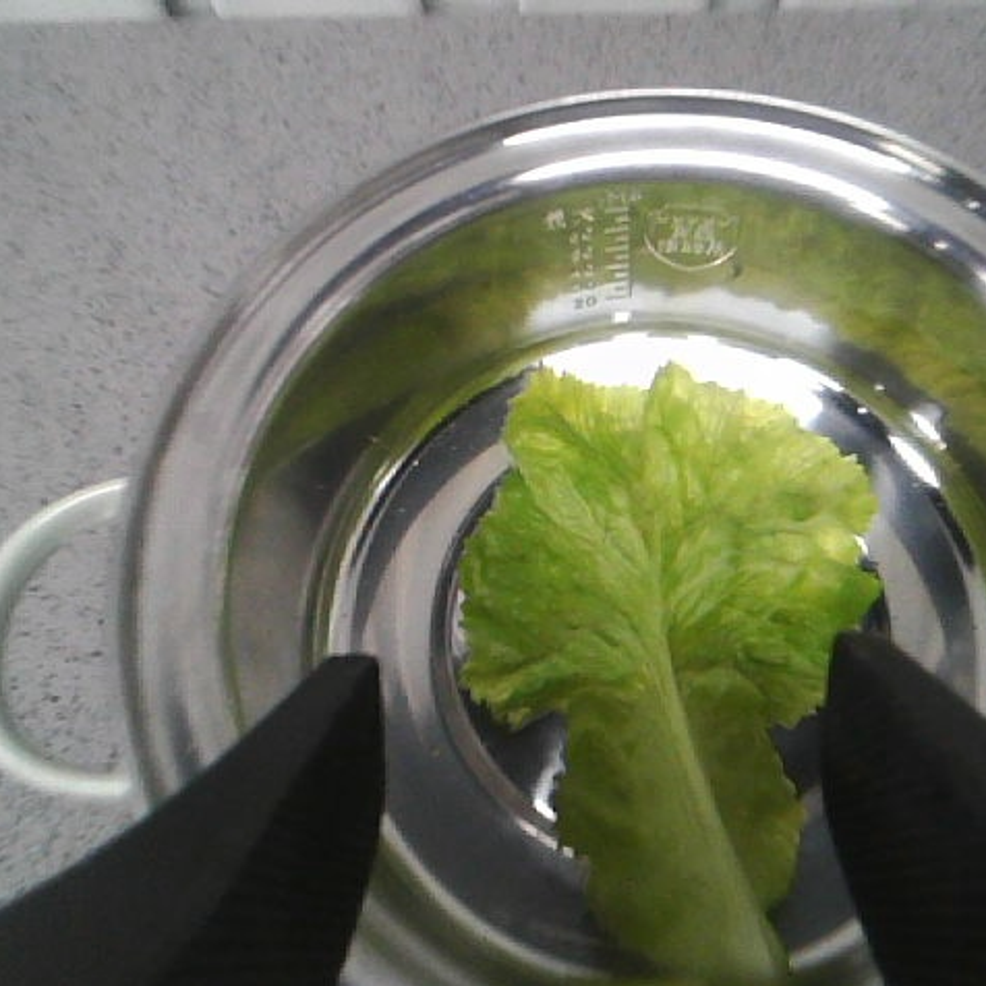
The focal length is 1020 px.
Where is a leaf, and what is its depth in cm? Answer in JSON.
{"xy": [659, 574], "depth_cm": 27.2}
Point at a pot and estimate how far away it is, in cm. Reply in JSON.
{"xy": [790, 249], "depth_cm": 28.6}
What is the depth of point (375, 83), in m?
0.452
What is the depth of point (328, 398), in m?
0.260
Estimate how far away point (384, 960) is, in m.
0.202
